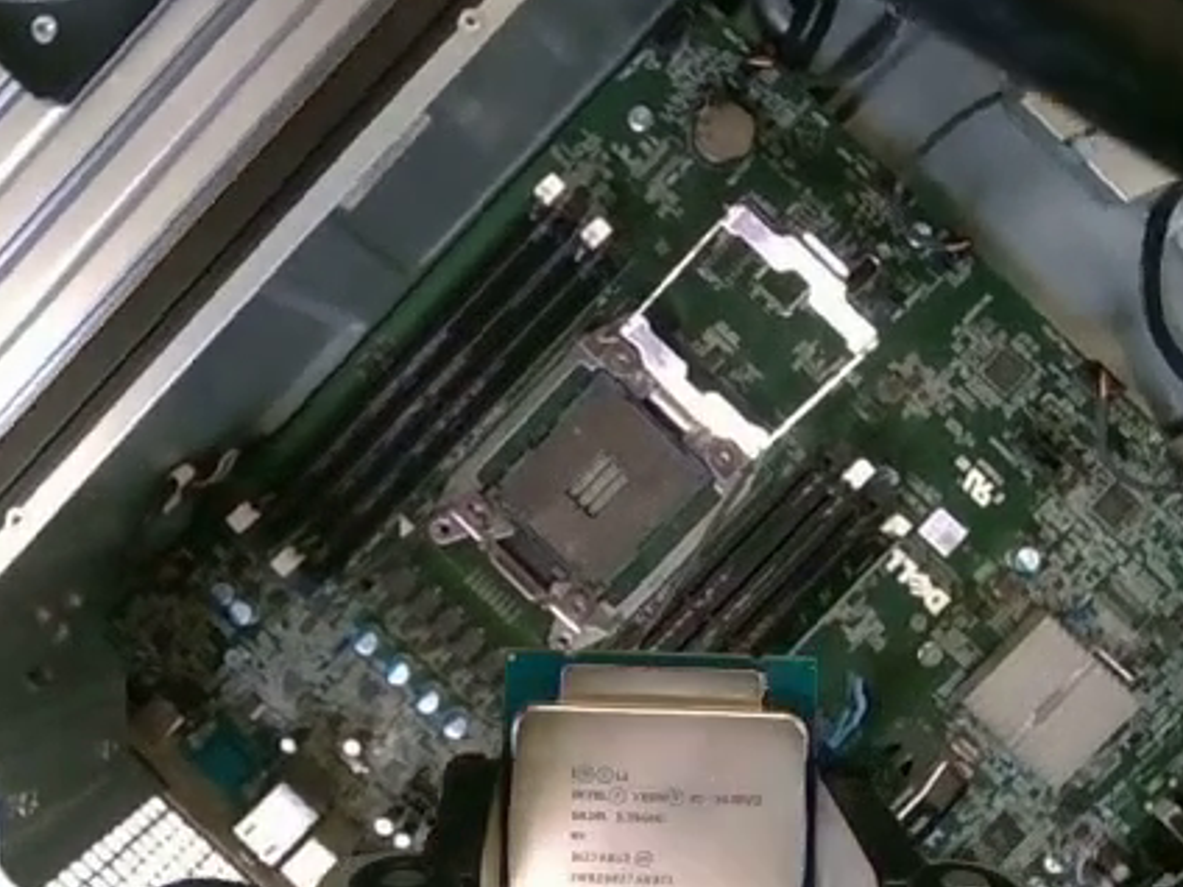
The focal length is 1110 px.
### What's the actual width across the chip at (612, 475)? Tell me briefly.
About 5.7 cm, judging by the image.

